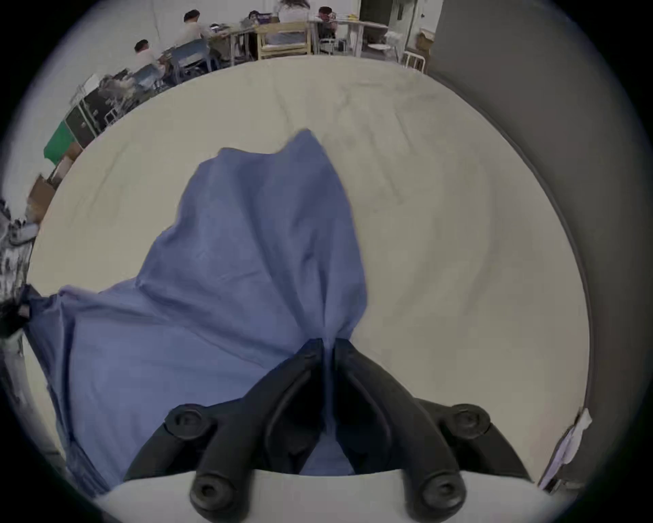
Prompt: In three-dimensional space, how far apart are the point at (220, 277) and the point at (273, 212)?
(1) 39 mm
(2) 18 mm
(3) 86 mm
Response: (3) 86 mm

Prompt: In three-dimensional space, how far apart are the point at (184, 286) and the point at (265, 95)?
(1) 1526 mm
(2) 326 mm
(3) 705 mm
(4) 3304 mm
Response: (2) 326 mm

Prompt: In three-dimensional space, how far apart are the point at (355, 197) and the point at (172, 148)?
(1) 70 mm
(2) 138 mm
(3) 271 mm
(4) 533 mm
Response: (3) 271 mm

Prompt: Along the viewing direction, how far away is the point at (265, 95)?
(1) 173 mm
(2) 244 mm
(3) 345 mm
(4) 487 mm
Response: (2) 244 mm

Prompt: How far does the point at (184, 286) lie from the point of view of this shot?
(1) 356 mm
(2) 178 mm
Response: (2) 178 mm

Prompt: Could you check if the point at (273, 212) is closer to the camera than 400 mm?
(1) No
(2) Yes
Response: (2) Yes

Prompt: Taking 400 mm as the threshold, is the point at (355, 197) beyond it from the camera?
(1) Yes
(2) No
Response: (2) No

